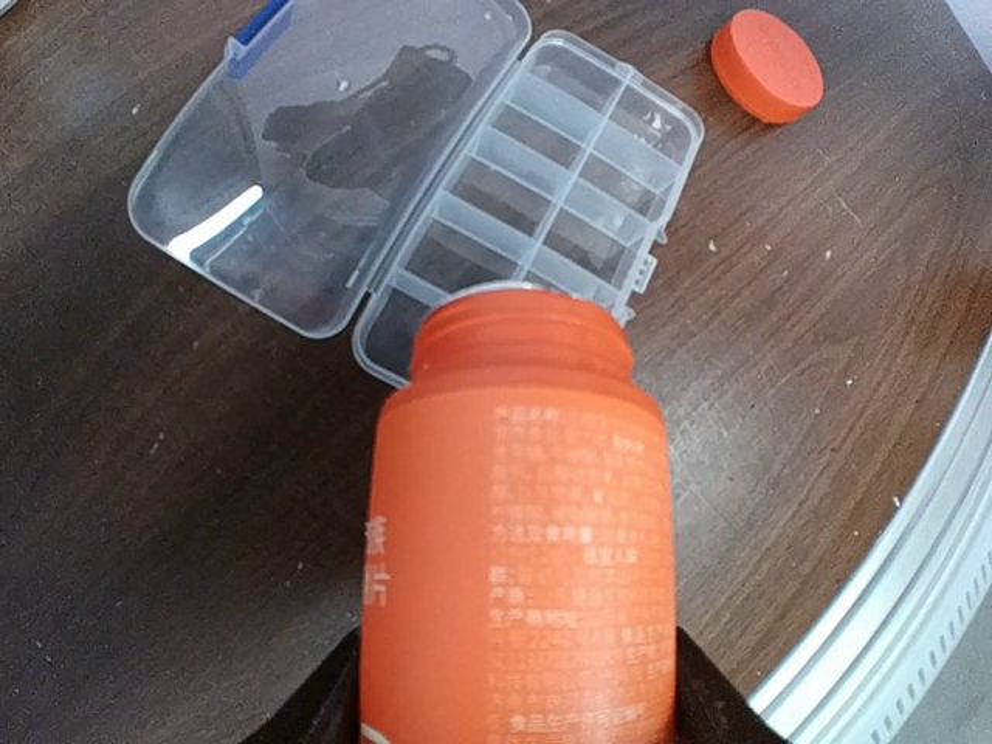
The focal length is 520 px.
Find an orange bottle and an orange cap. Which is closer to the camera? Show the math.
Orange bottle: pixel (518, 626), depth ≈ 5.9 cm
Orange cap: pixel (766, 65), depth ≈ 16.8 cm
Compare the depths: 5.9 < 16.8
Closer to the camera: orange bottle
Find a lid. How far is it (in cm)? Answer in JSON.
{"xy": [281, 186], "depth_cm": 14.1}
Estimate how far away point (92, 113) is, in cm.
12.5
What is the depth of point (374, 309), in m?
0.134
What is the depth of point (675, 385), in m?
0.168
